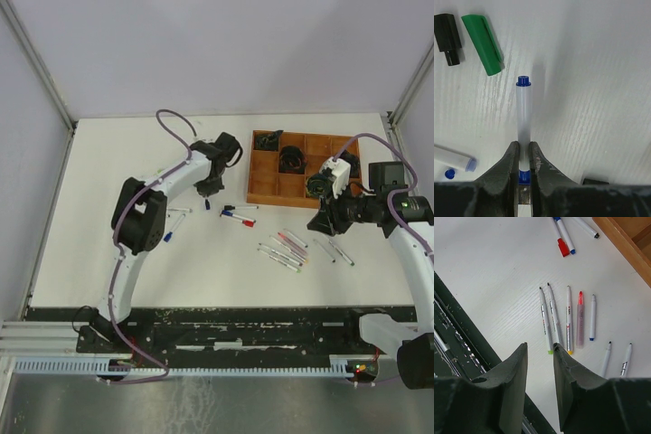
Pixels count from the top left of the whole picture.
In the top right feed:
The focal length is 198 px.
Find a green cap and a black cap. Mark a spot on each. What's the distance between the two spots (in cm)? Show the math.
Green cap: pixel (482, 44), depth ≈ 13.2 cm
Black cap: pixel (446, 39), depth ≈ 13.2 cm
Difference in the image plane ≈ 2.5 cm
Depth difference = 13.2 - 13.2 = 0.0 cm
Straight-line distance = √(difference in the image plane² + depth difference²) = √(2.5² + 0.0²) = 2.5 cm
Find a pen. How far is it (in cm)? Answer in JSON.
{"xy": [523, 113], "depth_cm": 13.0}
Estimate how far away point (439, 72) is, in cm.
15.4
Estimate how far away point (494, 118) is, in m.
0.164
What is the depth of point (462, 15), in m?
0.134
